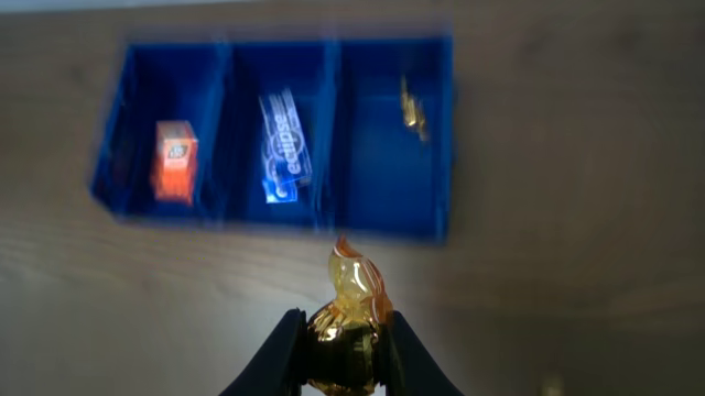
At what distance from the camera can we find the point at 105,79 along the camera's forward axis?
1.417 ft

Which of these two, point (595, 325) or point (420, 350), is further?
point (595, 325)

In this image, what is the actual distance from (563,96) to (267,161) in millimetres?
300

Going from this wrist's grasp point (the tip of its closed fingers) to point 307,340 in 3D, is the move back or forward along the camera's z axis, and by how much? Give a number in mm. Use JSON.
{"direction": "back", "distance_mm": 24}

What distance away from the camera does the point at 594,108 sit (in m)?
0.347

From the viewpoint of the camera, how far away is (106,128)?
12.27 inches

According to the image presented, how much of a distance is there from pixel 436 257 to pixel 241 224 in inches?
7.40

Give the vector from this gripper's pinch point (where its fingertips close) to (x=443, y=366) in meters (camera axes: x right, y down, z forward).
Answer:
(0.079, 0.111, 0.208)

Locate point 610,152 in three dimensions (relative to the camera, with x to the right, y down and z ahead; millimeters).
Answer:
(244, -46, 335)

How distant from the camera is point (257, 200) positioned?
14.10 inches

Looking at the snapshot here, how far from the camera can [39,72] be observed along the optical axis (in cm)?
44.8

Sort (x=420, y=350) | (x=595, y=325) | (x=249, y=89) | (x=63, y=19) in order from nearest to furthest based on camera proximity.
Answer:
(x=420, y=350) → (x=595, y=325) → (x=249, y=89) → (x=63, y=19)

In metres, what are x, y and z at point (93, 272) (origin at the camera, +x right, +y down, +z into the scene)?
(-0.266, 0.073, 0.370)

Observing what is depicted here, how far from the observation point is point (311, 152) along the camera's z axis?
1.165 feet

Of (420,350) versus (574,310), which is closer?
(420,350)

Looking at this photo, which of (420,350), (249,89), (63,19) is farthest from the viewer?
(63,19)

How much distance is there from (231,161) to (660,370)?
39.7 cm

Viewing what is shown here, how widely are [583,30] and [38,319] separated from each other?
2.075 feet

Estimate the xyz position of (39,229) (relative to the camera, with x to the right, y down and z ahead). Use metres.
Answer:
(-0.340, 0.030, 0.391)

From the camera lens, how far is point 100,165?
305mm

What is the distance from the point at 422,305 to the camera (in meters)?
0.322

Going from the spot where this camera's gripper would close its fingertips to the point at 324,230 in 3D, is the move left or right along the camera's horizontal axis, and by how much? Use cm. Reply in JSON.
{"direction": "left", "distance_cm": 2.4}

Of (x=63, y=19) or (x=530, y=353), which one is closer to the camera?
(x=530, y=353)

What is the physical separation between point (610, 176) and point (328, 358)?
353 mm

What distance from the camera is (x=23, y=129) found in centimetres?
42.9

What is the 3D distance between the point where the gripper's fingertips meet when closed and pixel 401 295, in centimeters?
23.8

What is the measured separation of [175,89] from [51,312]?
26.2 cm
